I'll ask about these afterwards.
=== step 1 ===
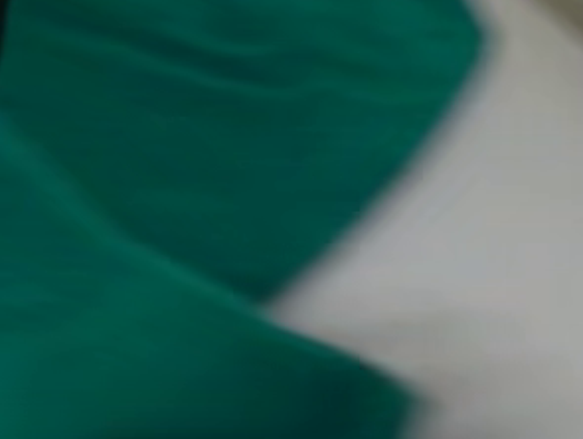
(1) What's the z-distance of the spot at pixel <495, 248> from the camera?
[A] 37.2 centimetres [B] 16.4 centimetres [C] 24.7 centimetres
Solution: A
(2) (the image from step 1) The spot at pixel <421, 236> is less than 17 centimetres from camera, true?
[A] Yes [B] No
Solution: B
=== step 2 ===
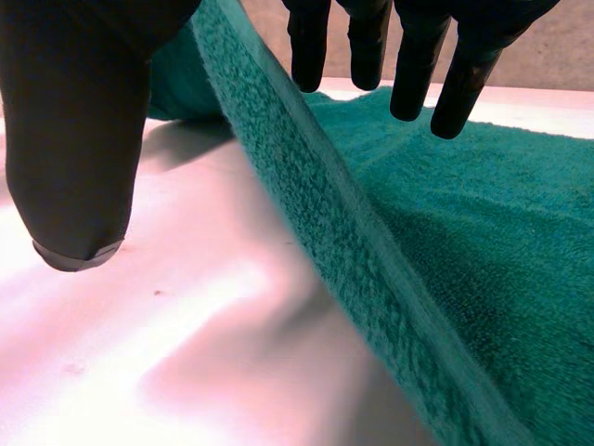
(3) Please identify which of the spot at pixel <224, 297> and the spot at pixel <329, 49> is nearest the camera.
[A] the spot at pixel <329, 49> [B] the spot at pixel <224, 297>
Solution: B
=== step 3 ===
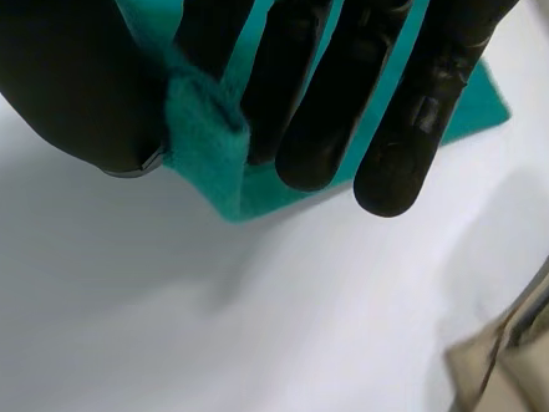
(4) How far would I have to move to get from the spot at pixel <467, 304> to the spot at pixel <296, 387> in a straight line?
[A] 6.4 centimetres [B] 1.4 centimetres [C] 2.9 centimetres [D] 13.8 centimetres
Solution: D
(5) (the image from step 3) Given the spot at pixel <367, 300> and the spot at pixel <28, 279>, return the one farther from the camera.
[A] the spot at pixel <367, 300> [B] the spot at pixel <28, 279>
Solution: A
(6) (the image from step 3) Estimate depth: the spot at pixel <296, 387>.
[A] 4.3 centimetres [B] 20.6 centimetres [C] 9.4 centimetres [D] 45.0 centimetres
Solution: B
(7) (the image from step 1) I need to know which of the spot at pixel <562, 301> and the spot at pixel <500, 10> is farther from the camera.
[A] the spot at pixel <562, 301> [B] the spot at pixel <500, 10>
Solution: B
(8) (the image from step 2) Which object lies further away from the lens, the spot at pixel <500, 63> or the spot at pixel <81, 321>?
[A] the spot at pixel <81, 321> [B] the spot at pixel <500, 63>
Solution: B
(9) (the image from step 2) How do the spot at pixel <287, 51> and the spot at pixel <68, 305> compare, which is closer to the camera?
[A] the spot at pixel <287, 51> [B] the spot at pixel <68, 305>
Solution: B
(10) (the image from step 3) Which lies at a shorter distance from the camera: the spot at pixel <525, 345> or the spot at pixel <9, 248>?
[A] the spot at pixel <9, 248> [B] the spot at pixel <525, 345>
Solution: A
